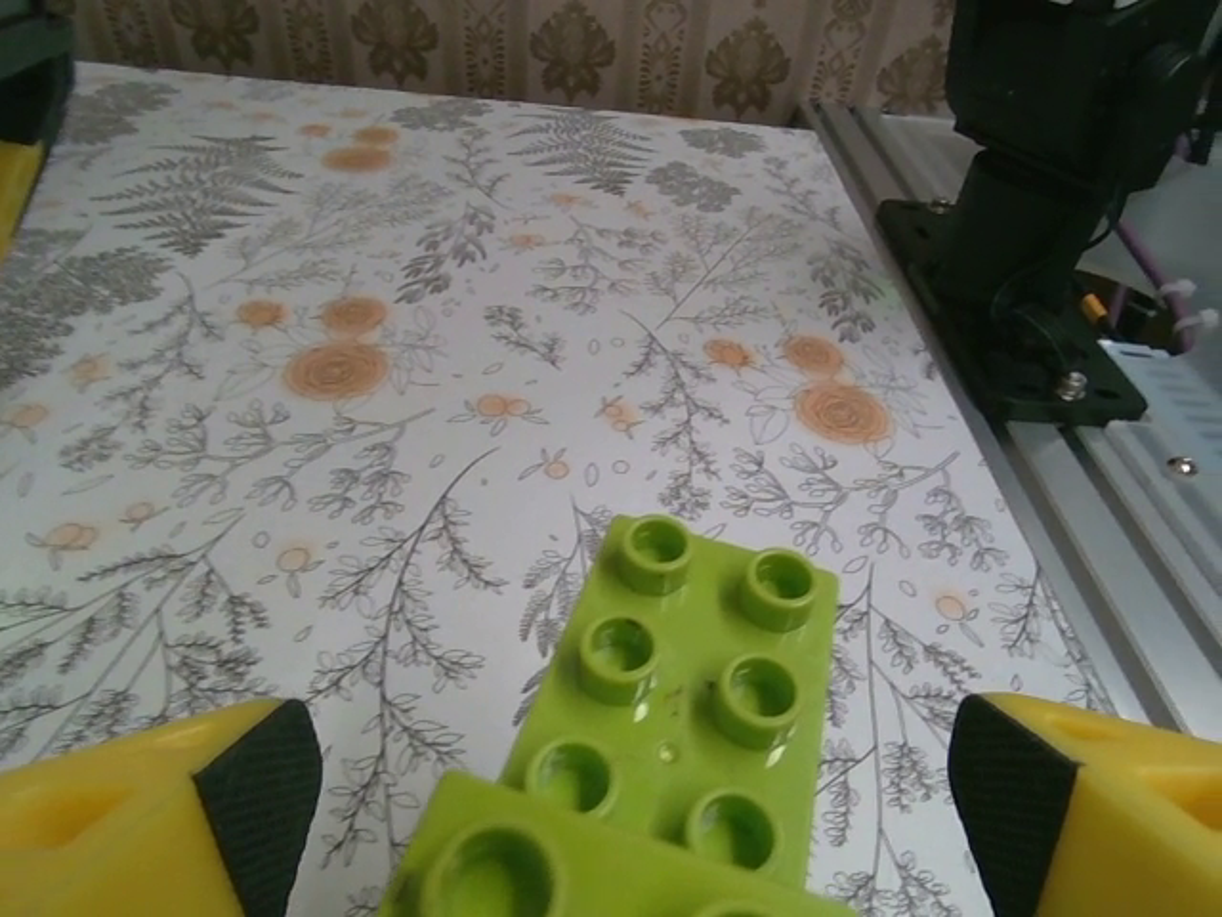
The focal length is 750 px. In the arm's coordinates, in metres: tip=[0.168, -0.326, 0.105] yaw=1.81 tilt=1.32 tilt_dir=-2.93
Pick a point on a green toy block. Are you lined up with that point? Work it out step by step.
Green toy block: at (673, 726)
Spot straight below the gripper: (628, 757)
Offset right in the picture: about 0.007 m
Offset up in the picture: about 0.008 m
Picture right, in the arm's axes = (cos(yaw), sin(yaw)) = (cos(1.81), sin(1.81)) = (-0.237, 0.972)
Picture up, in the arm's axes = (-sin(yaw), cos(yaw)) = (-0.972, -0.237)
Move = offset right * picture right + offset up * picture up = 0.007 * (-0.237, 0.972) + 0.008 * (-0.972, -0.237) = (-0.009, 0.005) m
Goal = tip + move = (0.168, -0.326) + (-0.009, 0.005) = (0.159, -0.321) m
Length of the move = sqrt((-0.009)^2 + 0.005^2) = 0.010 m
Lined up (within 0.02 m)? 0.010 < 0.02, so yes
